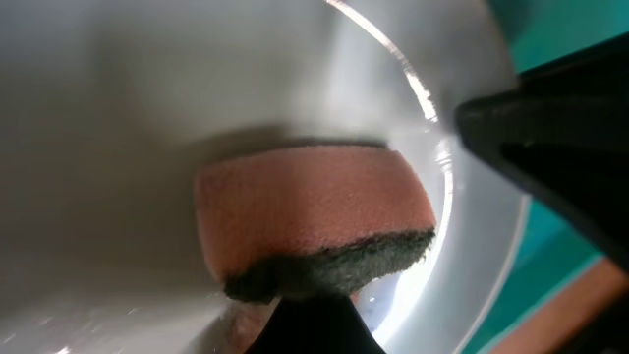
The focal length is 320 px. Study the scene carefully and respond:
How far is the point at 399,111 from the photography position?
3.36 inches

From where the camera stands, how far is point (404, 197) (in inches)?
3.08

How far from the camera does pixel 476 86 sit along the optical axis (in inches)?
3.45

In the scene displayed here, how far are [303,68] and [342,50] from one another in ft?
0.034

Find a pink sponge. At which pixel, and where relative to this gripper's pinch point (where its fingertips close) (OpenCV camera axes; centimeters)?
(310, 221), offset (0.0, -2.4, -2.5)

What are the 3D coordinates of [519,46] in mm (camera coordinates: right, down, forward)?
(63, -40, 97)

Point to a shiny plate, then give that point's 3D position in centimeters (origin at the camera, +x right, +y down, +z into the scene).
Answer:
[147, 148], at (-3.5, -0.6, 6.7)

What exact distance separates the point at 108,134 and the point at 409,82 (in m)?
0.071

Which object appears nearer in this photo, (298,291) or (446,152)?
(298,291)

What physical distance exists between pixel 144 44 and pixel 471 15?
80 mm

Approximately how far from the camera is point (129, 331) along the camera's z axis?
0.079 meters

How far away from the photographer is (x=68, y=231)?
0.218 feet

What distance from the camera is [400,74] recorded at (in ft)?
0.268

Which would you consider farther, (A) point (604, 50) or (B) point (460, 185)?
(B) point (460, 185)

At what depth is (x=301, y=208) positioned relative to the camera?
0.233 feet

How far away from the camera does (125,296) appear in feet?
0.249

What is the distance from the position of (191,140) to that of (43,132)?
0.085ft

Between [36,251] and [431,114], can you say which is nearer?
[36,251]

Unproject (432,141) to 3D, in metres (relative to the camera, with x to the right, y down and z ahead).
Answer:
(0.034, -0.011, 0.093)
